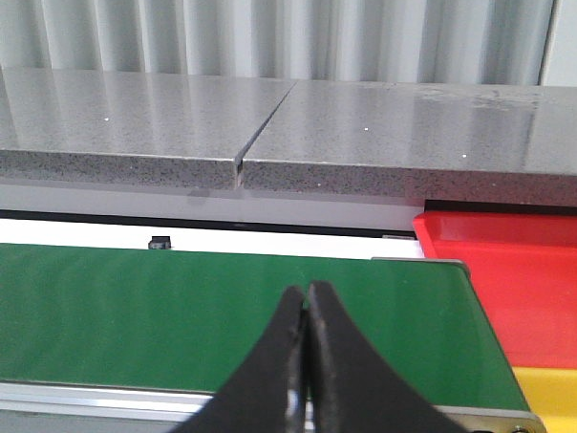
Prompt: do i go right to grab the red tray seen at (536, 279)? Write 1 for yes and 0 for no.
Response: 1

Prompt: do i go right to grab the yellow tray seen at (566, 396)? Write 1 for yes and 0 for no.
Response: 1

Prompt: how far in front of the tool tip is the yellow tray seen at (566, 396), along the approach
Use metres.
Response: The yellow tray seen at (566, 396): 0.159 metres.

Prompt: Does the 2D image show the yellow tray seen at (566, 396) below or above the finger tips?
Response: In the 2D image, the yellow tray seen at (566, 396) is below the finger tips.

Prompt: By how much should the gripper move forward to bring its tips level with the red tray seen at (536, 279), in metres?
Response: About 0.331 metres along the axis.

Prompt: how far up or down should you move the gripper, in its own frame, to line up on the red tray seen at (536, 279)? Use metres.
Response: It's 0.185 metres down in the gripper's frame.

